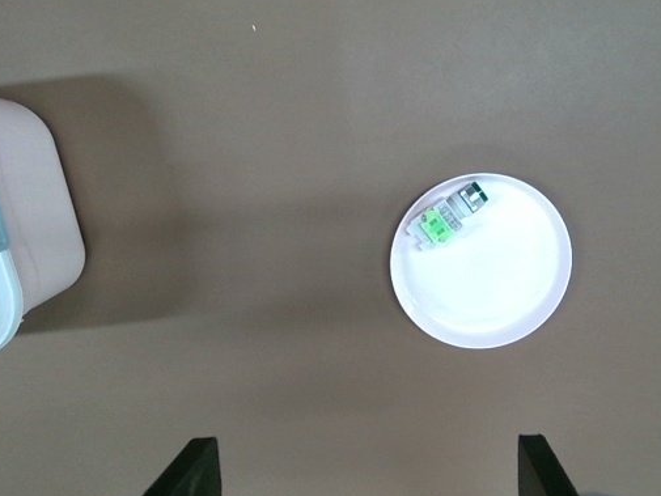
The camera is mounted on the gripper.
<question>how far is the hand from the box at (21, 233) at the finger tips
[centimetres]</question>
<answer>Roughly 41.7 cm</answer>
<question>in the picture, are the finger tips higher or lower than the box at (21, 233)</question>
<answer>Lower</answer>
